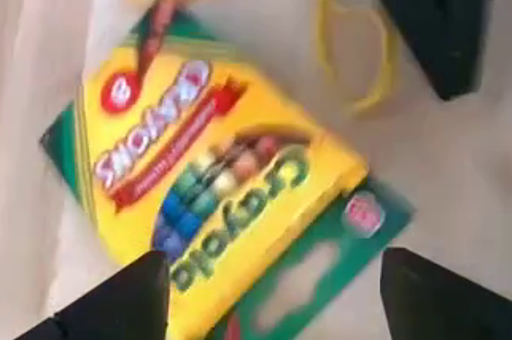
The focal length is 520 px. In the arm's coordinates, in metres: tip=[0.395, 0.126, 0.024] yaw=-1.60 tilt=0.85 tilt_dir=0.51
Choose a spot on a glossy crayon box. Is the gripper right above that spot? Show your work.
Glossy crayon box: pixel (205, 170)
Spot straight below the gripper: (336, 299)
Offset right in the picture ≈ -0.032 m
Offset up in the picture ≈ 0.037 m
Picture right, in the arm's axes = (cos(yaw), sin(yaw)) = (cos(-1.60), sin(-1.60)) = (-0.029, -1.000)
Picture up, in the arm's axes = (-sin(yaw), cos(yaw)) = (1.000, -0.029)
Move = offset right × picture right + offset up × picture up = -0.032 × (-0.029, -1.000) + 0.037 × (1.000, -0.029) = (0.038, 0.031) m
New position = tip + move = (0.395, 0.126) + (0.038, 0.031) = (0.433, 0.157) m
Distance to move = √(0.038² + 0.031²) = 0.049 m
Lined up (within 0.02 m)? 0.049 ≥ 0.02, so no
